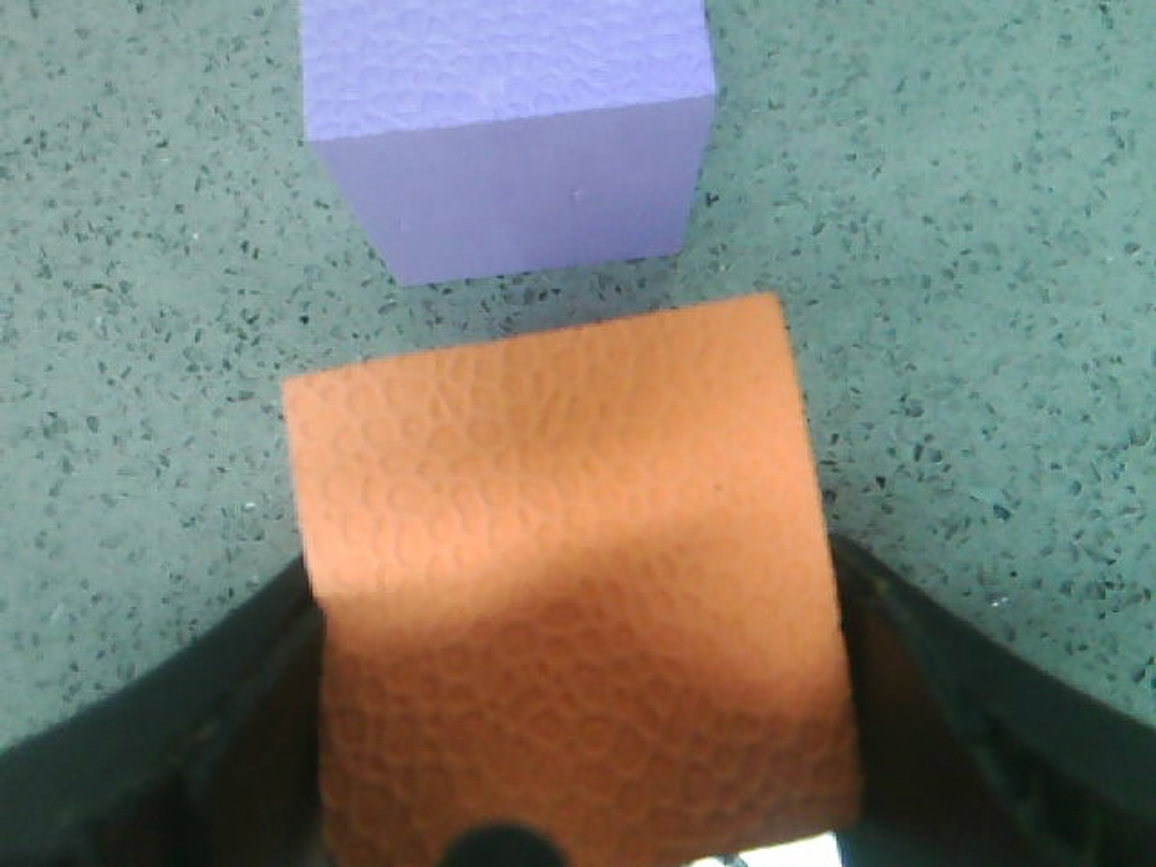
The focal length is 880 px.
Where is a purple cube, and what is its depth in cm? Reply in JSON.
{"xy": [499, 136], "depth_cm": 13.0}
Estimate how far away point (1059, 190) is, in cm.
18.5
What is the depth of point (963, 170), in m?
0.19
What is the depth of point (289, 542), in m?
0.17
